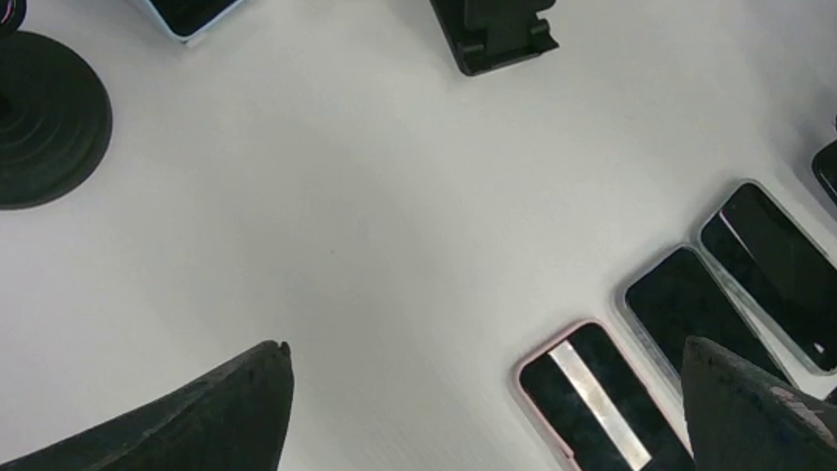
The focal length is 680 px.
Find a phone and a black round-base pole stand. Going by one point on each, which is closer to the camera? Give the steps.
Phone: at (580, 384), depth ≈ 44.9 cm
Black round-base pole stand: at (7, 122), depth ≈ 39.3 cm
Comparison: 39.3 < 44.9
Answer: black round-base pole stand
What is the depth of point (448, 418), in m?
0.437
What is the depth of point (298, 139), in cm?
44.8
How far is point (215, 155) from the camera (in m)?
0.435
